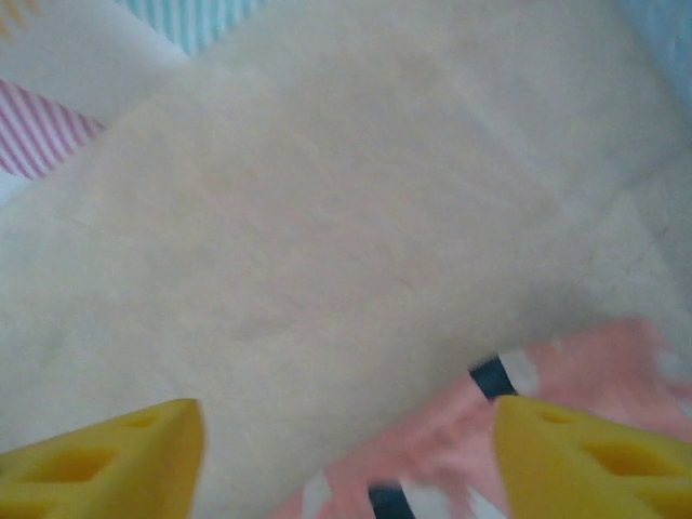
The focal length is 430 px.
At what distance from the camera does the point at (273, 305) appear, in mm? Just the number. 230
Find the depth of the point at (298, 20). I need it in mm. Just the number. 243
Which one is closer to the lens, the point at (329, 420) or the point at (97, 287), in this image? point at (329, 420)
